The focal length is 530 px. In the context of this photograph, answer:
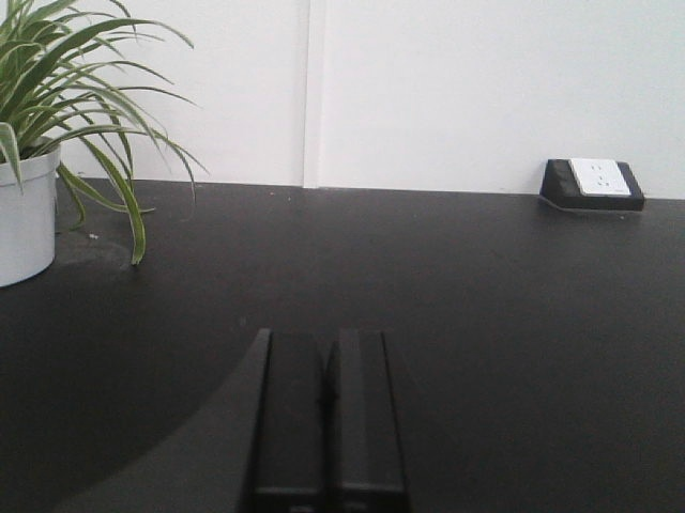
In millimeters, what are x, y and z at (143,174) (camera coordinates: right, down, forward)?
(-326, -102, 915)

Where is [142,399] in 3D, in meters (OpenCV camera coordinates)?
(-0.138, 0.120, 0.386)

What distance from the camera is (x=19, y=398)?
381 millimetres

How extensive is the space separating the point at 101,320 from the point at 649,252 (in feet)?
2.224

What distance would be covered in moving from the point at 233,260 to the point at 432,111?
1.570 feet

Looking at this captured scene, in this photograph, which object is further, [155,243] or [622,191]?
[622,191]

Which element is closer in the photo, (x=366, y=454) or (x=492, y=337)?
(x=366, y=454)

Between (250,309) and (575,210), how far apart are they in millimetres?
619

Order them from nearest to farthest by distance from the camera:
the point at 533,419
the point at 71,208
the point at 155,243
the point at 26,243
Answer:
1. the point at 533,419
2. the point at 26,243
3. the point at 155,243
4. the point at 71,208

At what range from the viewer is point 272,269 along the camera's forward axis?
0.610 metres

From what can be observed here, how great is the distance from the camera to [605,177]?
3.007 feet

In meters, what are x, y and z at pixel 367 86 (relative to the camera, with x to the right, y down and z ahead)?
(0.058, -0.249, 0.895)

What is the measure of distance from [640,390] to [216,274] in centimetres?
41.5

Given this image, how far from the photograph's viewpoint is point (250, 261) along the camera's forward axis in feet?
2.053

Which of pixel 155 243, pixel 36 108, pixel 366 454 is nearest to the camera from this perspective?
pixel 366 454

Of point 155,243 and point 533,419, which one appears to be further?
point 155,243

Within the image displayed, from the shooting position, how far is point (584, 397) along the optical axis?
41.7 cm

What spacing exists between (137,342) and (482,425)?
286 mm

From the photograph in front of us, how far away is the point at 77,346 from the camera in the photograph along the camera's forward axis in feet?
1.455

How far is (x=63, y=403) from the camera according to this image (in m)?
0.378

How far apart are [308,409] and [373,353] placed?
2.0cm

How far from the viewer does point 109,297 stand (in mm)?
524

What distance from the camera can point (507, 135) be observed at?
3.104 feet
